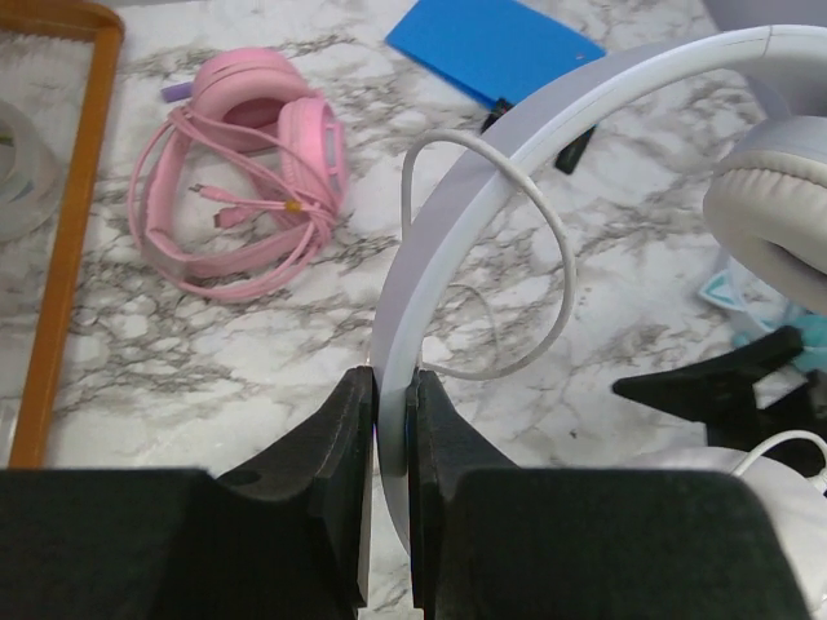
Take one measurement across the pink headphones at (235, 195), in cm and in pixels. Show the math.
Physical span: about 20.6 cm
Opposite edges: (174, 282), (310, 89)
Span in pixels = sqrt((310 - 174)^2 + (282 - 89)^2) = 236 px
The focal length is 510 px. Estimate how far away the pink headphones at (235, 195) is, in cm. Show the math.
Distance from the camera = focal length * physical span / span in pixels = 510 * 20.6 / 236 = 44.5 cm
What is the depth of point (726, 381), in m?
0.345
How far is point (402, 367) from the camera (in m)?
0.126
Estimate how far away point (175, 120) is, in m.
0.433
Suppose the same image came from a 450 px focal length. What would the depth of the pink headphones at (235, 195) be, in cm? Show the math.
Distance from the camera = focal length * physical span / span in pixels = 450 * 20.6 / 236 = 39.3 cm
